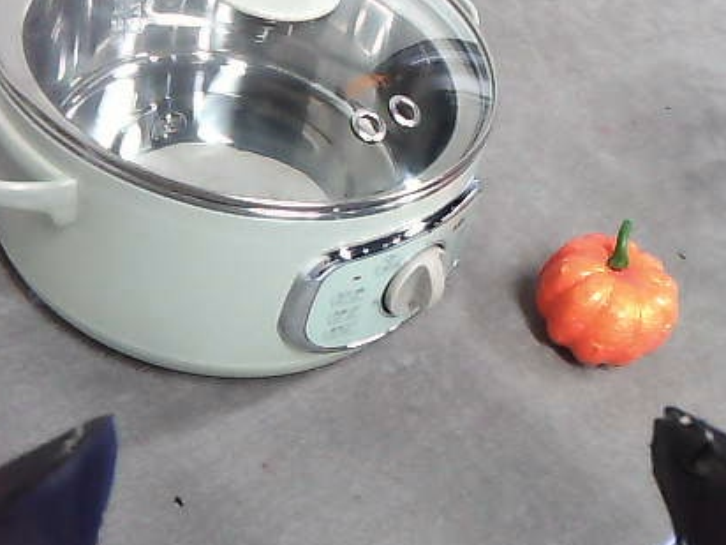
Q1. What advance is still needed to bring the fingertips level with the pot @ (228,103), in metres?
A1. Roughly 0.379 m.

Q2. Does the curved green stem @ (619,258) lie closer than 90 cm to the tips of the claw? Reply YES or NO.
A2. YES.

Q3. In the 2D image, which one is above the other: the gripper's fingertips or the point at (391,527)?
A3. The gripper's fingertips.

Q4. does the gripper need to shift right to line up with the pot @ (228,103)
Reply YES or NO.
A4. NO.

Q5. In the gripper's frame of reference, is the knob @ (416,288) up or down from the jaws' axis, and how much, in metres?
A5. Down 0.065 m.

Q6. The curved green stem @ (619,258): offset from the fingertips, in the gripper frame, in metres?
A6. Right 0.133 m, down 0.079 m, forward 0.319 m.

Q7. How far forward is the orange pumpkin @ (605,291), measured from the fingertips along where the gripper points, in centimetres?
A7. Roughly 30.4 cm.

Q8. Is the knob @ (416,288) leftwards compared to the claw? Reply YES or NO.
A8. NO.

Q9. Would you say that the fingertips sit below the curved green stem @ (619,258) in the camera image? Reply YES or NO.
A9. YES.

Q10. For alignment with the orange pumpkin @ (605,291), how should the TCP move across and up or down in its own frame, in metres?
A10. Right 0.122 m, down 0.094 m.

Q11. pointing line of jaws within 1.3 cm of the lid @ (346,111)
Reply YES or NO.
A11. NO.

